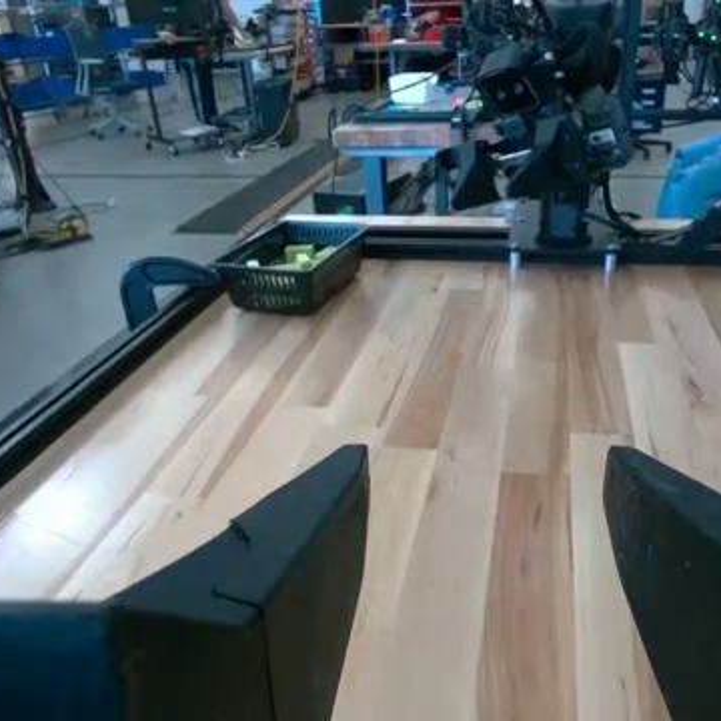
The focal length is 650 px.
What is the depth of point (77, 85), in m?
4.330
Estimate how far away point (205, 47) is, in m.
4.473
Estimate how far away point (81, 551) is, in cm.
36.8
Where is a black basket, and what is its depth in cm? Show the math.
Location: (267, 289)
Endpoints: (217, 268), (357, 268)
Size in the image = 357 - 217 = 140 px
Actual size ≈ 15.0 cm
Distance = focal length × actual size / size in the image = 650 × 15.0 / 140 = 69.6 cm
